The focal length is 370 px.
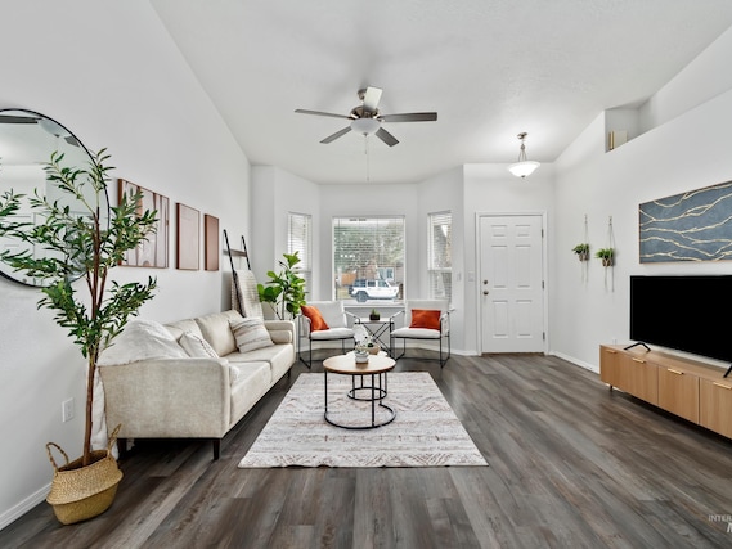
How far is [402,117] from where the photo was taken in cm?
328

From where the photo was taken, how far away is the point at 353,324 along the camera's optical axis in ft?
19.5

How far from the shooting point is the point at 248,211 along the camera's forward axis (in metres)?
5.50

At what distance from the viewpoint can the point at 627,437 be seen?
271 cm

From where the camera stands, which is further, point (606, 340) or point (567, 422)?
point (606, 340)

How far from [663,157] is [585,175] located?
1193mm

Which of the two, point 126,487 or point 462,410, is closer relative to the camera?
point 126,487

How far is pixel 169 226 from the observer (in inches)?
131

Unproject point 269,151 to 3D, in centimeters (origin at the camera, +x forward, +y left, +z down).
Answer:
(512, 135, -173)

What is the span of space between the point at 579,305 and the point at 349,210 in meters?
3.79

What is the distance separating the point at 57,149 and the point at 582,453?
3766 millimetres

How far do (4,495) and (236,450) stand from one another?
1.16m

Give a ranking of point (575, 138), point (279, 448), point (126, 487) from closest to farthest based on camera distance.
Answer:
point (126, 487) → point (279, 448) → point (575, 138)

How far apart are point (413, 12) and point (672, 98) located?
2.89 m

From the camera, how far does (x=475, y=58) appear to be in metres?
3.34

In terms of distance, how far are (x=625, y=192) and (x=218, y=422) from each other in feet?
15.0

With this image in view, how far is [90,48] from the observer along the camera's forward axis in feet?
7.82

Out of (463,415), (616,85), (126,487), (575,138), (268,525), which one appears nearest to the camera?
(268,525)

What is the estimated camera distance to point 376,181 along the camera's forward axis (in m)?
6.27

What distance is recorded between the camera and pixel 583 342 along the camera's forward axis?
479 cm

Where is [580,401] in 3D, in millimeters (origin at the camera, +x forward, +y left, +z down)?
(3483, -2041, 1209)

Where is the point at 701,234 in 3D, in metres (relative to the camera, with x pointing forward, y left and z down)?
(3.15, -2.89, -0.34)

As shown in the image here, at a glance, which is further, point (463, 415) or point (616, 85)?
point (616, 85)
